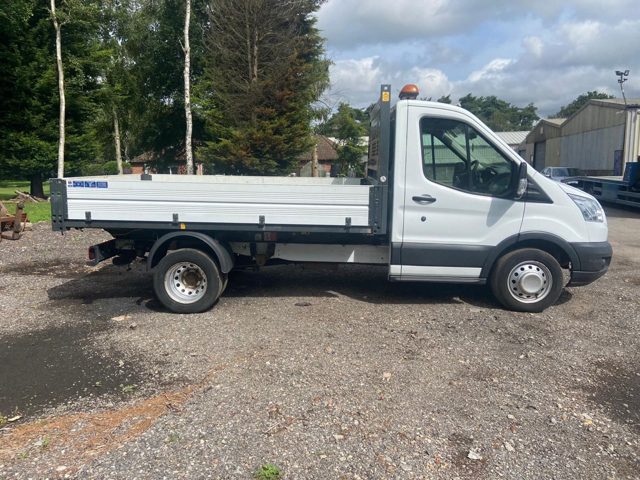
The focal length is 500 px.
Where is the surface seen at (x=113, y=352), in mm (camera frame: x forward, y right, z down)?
(5254, -2154, 1168)

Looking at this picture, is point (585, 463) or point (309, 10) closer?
point (585, 463)

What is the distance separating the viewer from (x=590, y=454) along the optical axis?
3498 millimetres

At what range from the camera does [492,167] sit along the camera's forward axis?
20.4ft

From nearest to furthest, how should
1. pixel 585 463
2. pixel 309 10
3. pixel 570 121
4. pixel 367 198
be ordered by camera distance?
pixel 585 463 < pixel 367 198 < pixel 309 10 < pixel 570 121

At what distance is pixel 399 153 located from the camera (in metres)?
6.18

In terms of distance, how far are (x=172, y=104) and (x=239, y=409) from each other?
97.8 feet

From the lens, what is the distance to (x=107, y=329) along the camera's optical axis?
594 cm

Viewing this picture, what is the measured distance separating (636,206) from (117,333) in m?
18.7

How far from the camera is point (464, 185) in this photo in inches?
245

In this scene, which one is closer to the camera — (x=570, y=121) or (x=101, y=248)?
(x=101, y=248)

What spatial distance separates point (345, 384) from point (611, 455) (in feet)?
6.75

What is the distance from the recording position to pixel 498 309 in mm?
6582

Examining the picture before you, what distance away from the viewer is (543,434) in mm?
3742

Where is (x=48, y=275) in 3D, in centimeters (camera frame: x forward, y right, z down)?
(862, -464, 60)

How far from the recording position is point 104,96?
24609mm

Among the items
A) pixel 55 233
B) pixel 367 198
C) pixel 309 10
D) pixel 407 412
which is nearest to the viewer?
pixel 407 412

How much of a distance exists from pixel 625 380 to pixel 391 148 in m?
3.58

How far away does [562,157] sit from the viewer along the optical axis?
3969 cm

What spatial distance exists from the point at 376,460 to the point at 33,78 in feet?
77.9

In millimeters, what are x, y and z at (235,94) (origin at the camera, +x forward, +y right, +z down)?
(25016, -4173, -7215)

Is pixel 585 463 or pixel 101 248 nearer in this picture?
pixel 585 463

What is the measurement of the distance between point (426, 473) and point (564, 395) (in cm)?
175
